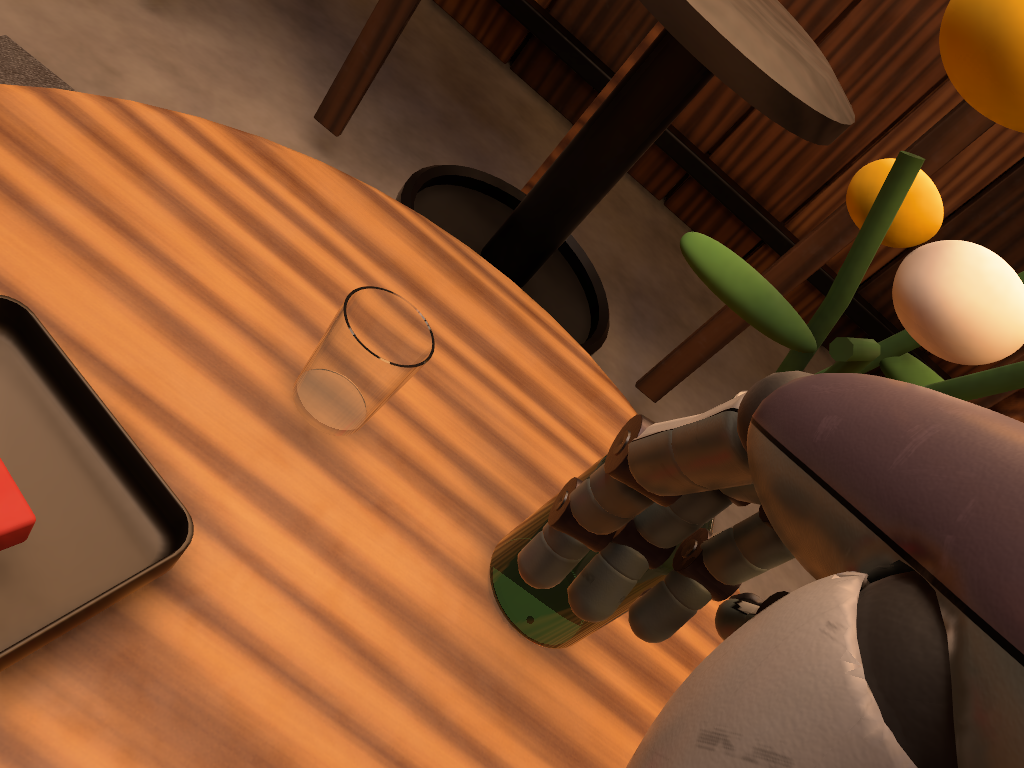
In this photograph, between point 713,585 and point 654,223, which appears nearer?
point 713,585

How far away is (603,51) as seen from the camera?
7.845ft

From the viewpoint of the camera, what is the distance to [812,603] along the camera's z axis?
0.08 meters

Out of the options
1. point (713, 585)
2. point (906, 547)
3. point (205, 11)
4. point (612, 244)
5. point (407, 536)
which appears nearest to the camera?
point (906, 547)

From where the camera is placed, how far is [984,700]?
2.55 inches

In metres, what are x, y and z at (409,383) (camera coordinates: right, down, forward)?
(-0.080, 0.000, 0.634)

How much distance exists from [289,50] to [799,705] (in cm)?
197.1

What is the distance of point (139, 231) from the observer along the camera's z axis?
1.845ft

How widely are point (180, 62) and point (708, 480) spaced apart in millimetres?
1677

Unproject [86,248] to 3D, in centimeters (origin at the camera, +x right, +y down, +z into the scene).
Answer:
(-27.8, -8.8, 52.7)

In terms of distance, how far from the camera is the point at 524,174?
7.023 ft

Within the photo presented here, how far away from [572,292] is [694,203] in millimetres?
1473

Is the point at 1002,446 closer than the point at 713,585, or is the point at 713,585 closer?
the point at 1002,446

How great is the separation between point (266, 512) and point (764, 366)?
203.8 centimetres

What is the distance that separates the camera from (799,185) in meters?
2.44

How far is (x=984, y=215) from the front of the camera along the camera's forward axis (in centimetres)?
233.1

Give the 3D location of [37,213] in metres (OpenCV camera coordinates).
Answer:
(-0.306, -0.110, 0.521)

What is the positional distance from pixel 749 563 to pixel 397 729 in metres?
0.33

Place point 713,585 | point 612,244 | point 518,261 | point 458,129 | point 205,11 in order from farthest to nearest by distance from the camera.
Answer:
1. point 612,244
2. point 458,129
3. point 205,11
4. point 518,261
5. point 713,585

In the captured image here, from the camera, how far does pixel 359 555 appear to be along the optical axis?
0.51 meters

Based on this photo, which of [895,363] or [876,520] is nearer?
[876,520]

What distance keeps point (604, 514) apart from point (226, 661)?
1.020 feet

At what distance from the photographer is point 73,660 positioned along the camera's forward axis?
15.06 inches
